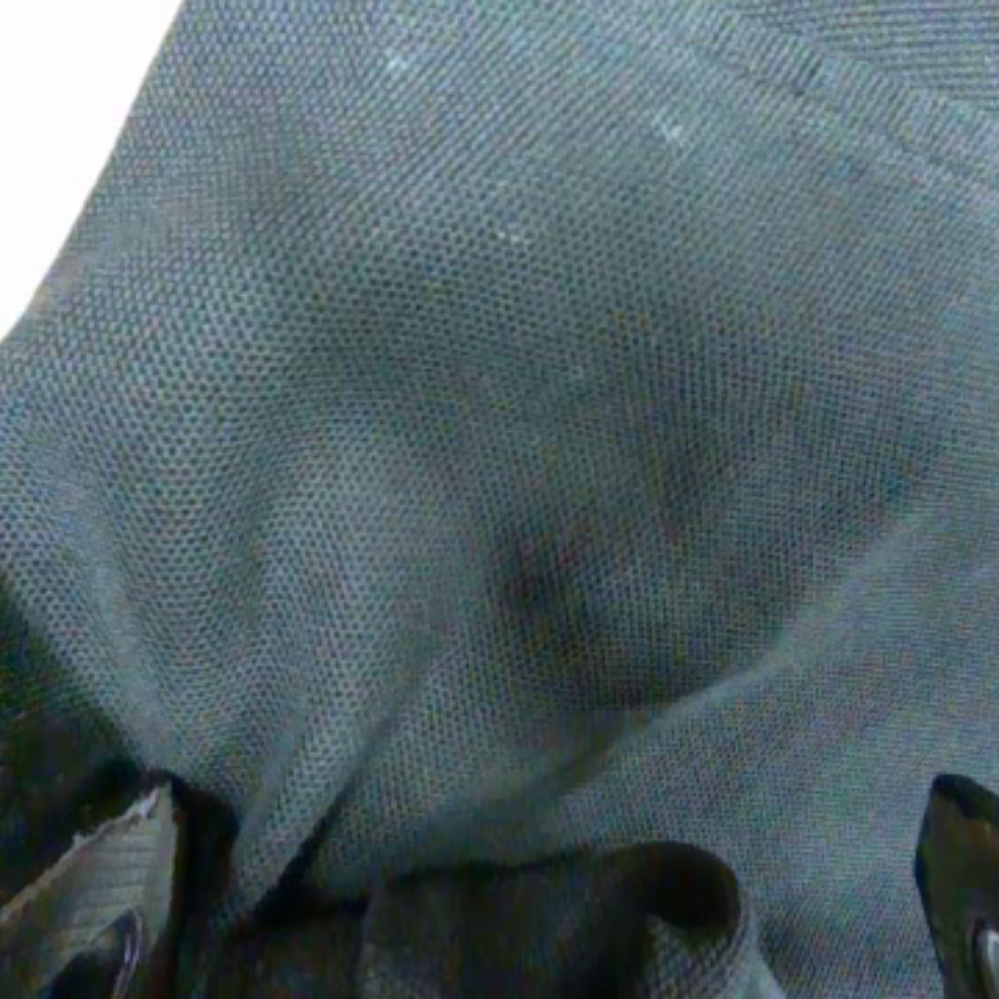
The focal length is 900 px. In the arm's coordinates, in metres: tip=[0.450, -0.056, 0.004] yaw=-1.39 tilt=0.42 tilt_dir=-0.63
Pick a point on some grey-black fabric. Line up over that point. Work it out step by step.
Grey-black fabric: pixel (689, 414)
Where the gripper would land: (524, 778)
Gap right in the picture ≈ 0.019 m
Gap up in the picture ≈ 0.041 m
Picture right, in the arm's axes = (cos(yaw), sin(yaw)) = (cos(-1.39), sin(-1.39)) = (0.180, -0.984)
Picture up, in the arm's axes = (-sin(yaw), cos(yaw)) = (0.984, 0.180)
Move = gap right × picture right + gap up × picture up = 0.019 × (0.180, -0.984) + 0.041 × (0.984, 0.180) = (0.044, -0.011) m
Target = tip + move = (0.450, -0.056) + (0.044, -0.011) = (0.494, -0.067) m
Distance to move = √(0.044² + (-0.011)²) = 0.045 m
Lined up already (within 0.02 m)? 0.045 ≥ 0.02, so no
